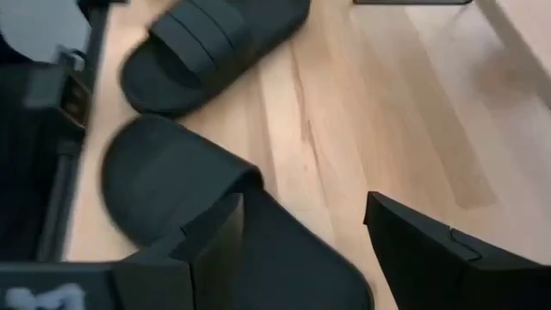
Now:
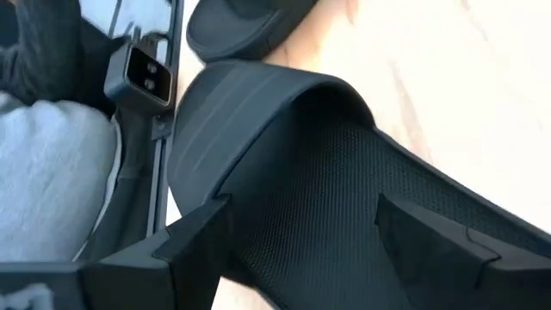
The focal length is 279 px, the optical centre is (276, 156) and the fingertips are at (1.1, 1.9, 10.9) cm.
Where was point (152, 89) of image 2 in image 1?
[74, 113]
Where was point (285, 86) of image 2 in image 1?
[227, 170]
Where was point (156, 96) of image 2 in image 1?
[75, 119]
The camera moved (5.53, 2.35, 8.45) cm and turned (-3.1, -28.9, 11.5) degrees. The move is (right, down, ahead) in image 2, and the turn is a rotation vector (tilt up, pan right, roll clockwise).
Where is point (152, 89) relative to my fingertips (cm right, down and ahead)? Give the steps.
Same point in image 1: (74, 113)
Lens distortion: small
Without the rotation = (74, 113) rotated by (3.1, 28.9, -11.5) degrees = (236, 128)
Disparity in x = 236 - 152 = 84 px
Pixels from centre = 236 - 276 = -40 px
Depth = (focal length · move right - pixels from centre · move ahead) / disparity = (279 · 5.53 - (-40) · 8.45) / 84 = (1542.87 - (-338)) / 84 = 1880.87 / 84 = 22.4 cm
Right of the camera = (x - centre x) · depth / focal length = (152 - 276) · 22.4 / 279 = -10.0 cm
Down from the camera = (y - centre y) · depth / focal length = (89 - 156) · 22.4 / 279 = -5.4 cm
Offset = (right, down, depth) - fingertips = (-10.0, -5.4, 22.4) - (1.1, 1.9, 10.9) = (-11.1, -7.3, 11.5) cm
Would closing now pinch that exact spot? no
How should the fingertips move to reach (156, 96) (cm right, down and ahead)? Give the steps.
Same point in image 1: (75, 119)
Lens distortion: small
Without the rotation = (75, 119) rotated by (3.1, 28.9, -11.5) degrees = (237, 133)
Disparity in x = 237 - 156 = 81 px
Pixels from centre = 237 - 276 = -39 px
Depth = (focal length · move right - pixels from centre · move ahead) / disparity = (279 · 5.53 - (-39) · 8.45) / 81 = (1542.87 - (-329.55)) / 81 = 1872.42 / 81 = 23.1 cm
Right of the camera = (x - centre x) · depth / focal length = (156 - 276) · 23.1 / 279 = -9.9 cm
Down from the camera = (y - centre y) · depth / focal length = (96 - 156) · 23.1 / 279 = -5.0 cm
Offset = (right, down, depth) - fingertips = (-9.9, -5.0, 23.1) - (1.1, 1.9, 10.9) = (-11.0, -6.9, 12.2) cm
Would closing now pinch that exact spot? no
